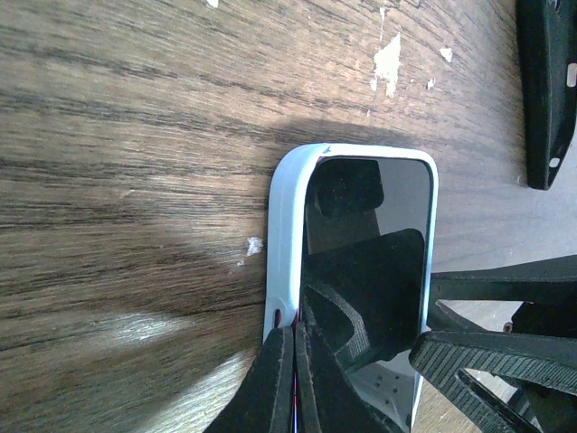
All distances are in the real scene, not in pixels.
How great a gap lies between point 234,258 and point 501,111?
0.607ft

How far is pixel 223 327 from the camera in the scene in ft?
0.302

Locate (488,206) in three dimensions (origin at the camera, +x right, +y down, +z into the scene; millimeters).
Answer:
(122, -6, 213)

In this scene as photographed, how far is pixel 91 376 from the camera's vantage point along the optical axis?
71mm

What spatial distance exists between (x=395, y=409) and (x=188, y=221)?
12.2 centimetres

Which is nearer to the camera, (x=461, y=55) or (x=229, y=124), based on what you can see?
(x=229, y=124)

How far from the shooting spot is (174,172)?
76 mm

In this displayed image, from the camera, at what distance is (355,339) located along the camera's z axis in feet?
0.390

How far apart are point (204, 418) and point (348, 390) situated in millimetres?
52

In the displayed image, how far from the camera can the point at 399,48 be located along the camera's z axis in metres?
0.121

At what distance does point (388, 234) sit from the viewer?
0.392 ft

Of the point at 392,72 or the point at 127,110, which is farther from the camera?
the point at 392,72

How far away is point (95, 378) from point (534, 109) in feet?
0.856

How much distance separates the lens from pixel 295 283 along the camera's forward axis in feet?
0.300

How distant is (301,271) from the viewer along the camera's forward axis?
0.093 meters

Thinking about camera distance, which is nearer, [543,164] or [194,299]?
[194,299]

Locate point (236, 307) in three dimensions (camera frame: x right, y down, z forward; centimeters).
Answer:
(-1.4, 2.4, 9.4)

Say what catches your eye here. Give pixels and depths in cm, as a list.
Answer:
- white case (285, 234): 9.0 cm
